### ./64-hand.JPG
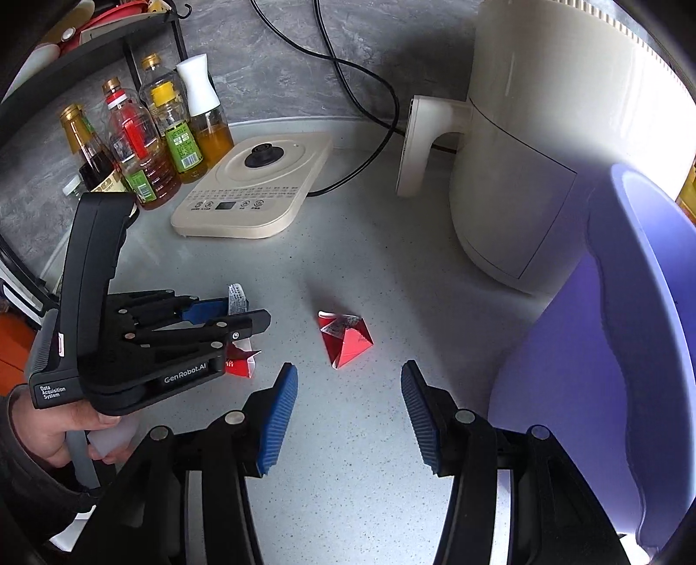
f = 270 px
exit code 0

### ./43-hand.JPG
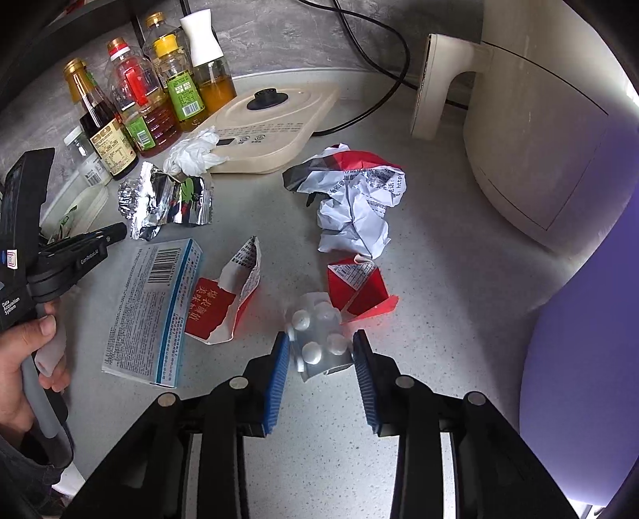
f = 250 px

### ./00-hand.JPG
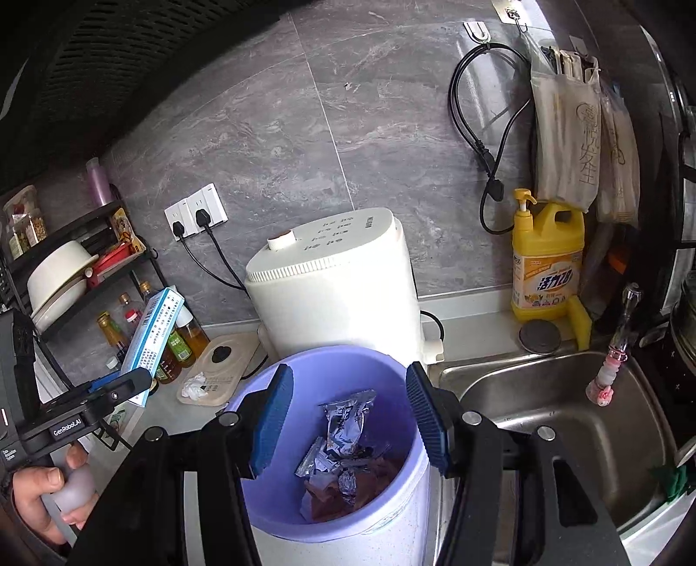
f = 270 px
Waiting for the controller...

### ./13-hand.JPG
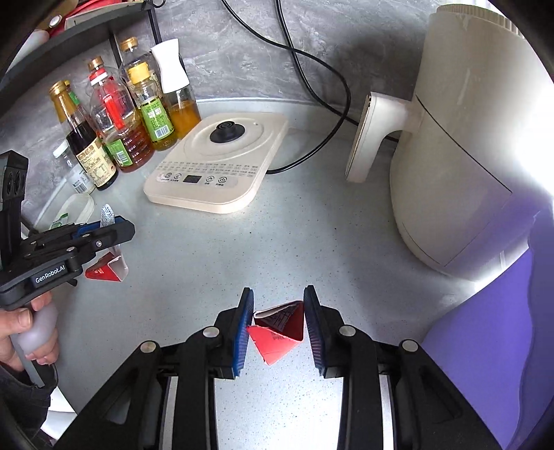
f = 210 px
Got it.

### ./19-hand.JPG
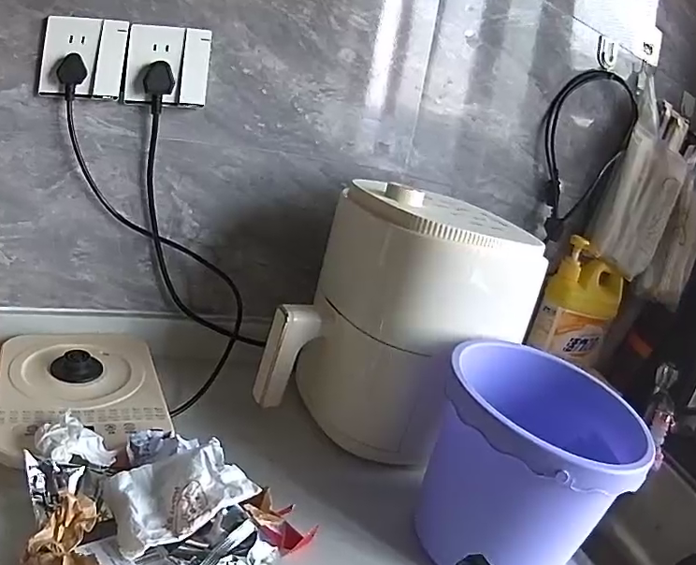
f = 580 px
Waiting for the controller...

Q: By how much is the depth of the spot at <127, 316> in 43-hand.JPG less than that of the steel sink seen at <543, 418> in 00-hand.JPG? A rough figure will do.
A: 247mm
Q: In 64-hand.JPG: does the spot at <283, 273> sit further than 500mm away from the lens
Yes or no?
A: no
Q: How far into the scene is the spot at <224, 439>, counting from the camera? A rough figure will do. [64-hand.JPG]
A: 61mm
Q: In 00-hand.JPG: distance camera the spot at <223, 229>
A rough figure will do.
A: 513mm
